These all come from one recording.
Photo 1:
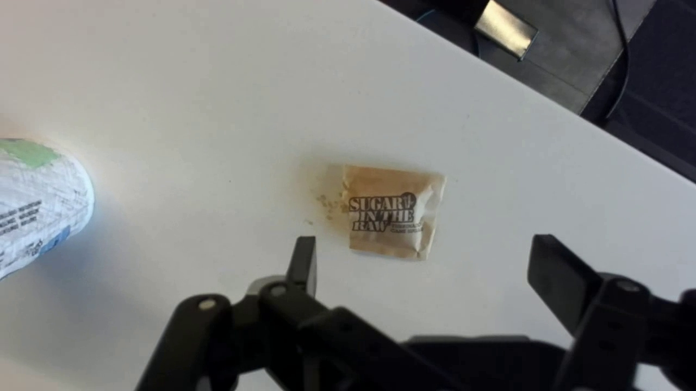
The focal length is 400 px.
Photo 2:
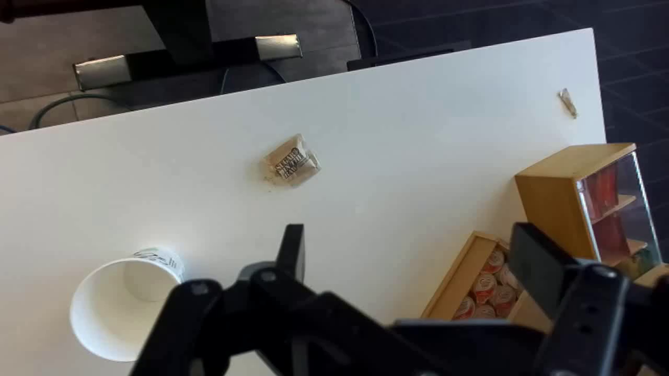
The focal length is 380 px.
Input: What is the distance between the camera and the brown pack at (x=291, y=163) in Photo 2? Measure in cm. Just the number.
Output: 44.7
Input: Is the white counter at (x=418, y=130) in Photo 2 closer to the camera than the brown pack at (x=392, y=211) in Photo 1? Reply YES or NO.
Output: NO
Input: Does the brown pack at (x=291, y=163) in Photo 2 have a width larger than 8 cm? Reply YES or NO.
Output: NO
